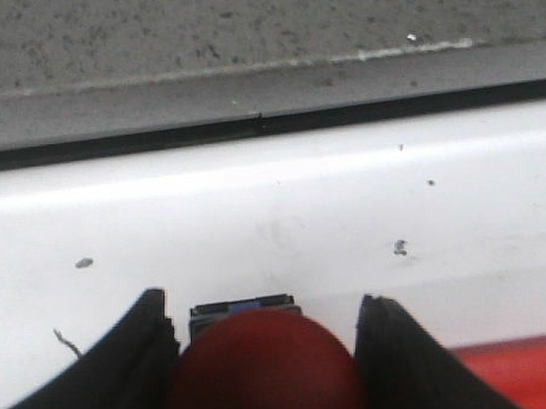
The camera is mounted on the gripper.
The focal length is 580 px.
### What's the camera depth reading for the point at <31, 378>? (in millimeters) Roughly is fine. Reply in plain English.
Estimated at 255 mm.

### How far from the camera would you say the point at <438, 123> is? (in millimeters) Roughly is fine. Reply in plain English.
The camera is 282 mm from the point at <438, 123>.

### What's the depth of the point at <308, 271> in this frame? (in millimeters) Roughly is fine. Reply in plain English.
It's 267 mm away.

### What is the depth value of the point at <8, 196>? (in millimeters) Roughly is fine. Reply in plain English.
Around 270 mm.

